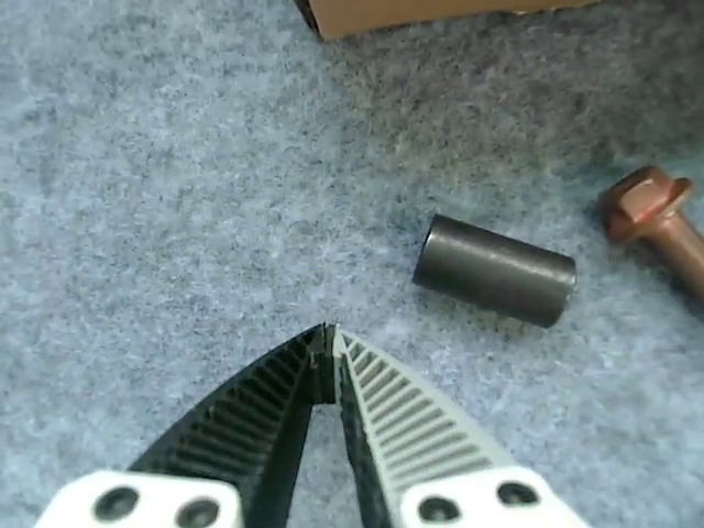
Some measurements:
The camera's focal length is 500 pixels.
est. length of the loose sleeve at (496, 271) (cm):
3.1
the loose sleeve at (496, 271) width (cm):
1.6
camera depth of the slanted bolt at (644, 202) (cm):
10.0
camera-to-loose sleeve at (496, 271) distance (cm):
10.4
